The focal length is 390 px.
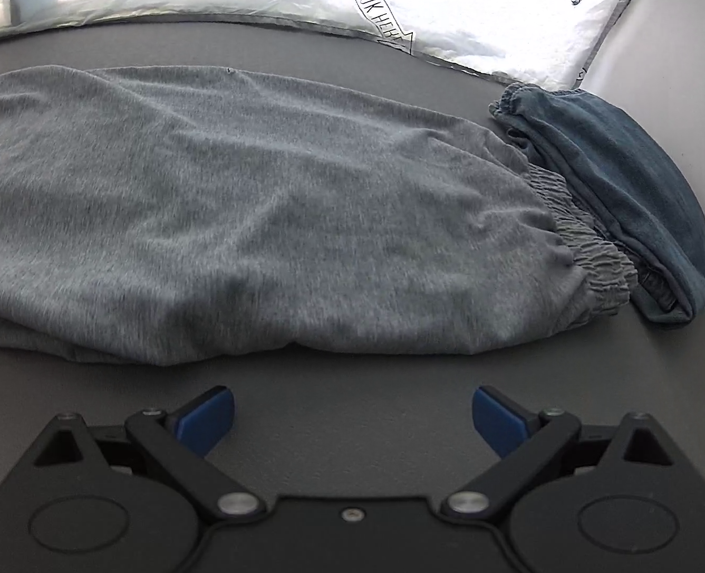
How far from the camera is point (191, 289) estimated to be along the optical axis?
6.06 inches

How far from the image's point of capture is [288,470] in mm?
150

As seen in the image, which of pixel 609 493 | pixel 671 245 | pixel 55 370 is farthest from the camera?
pixel 671 245

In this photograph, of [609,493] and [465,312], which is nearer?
[609,493]

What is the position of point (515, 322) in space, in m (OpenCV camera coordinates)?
(0.092, 0.020, 0.210)

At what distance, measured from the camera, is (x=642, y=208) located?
29.8cm

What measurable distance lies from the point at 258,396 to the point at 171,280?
0.207 feet

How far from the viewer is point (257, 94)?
0.287 metres

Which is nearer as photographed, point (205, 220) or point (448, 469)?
point (448, 469)

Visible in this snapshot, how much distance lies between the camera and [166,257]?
0.171m

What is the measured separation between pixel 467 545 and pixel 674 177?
20.74 inches

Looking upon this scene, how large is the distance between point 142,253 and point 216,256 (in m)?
0.039

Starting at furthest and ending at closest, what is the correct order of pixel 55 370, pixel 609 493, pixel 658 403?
pixel 658 403, pixel 55 370, pixel 609 493

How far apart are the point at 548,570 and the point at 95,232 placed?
0.730 feet

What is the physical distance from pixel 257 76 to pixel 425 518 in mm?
348

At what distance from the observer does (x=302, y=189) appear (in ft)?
0.718

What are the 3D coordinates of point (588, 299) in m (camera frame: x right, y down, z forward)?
(0.159, 0.008, 0.231)

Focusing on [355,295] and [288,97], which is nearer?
[355,295]

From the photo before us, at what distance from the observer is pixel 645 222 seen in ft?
0.970

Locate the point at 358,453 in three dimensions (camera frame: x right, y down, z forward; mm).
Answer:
(2, 74, 164)

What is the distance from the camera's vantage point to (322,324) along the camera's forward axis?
6.67 inches

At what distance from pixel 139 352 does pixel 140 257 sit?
5.2 cm

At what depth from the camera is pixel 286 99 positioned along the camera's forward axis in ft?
0.980
